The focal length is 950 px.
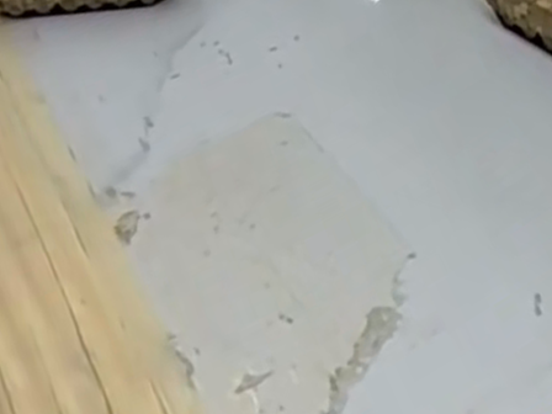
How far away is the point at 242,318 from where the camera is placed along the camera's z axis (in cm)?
31.5

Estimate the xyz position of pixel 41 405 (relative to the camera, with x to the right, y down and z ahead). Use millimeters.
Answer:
(-69, 58, 288)

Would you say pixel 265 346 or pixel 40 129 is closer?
pixel 265 346

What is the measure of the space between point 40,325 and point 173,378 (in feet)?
0.148

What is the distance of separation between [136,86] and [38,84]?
42 mm

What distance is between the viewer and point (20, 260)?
32.3 cm

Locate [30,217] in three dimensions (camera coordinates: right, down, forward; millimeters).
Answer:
(-86, 3, 337)

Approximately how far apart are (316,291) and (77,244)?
0.085 metres

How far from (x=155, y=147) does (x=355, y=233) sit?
8.9cm

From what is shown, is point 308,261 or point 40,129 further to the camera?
point 40,129

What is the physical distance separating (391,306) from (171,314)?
0.072 metres

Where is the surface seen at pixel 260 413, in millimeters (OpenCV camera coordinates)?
(-4, 61, 290)

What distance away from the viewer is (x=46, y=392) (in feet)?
0.952

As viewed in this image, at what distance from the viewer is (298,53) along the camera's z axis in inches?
16.32

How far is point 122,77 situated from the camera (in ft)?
1.314

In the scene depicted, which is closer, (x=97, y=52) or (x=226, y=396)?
(x=226, y=396)

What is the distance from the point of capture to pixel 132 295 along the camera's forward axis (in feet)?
1.042

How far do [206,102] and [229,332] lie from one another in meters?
0.116

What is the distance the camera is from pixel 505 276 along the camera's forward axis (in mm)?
327

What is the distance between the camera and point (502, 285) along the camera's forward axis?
32.4cm

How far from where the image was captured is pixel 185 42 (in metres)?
0.416

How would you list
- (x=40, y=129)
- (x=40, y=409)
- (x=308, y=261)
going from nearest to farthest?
(x=40, y=409) → (x=308, y=261) → (x=40, y=129)

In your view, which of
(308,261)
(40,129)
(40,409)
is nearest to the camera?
(40,409)
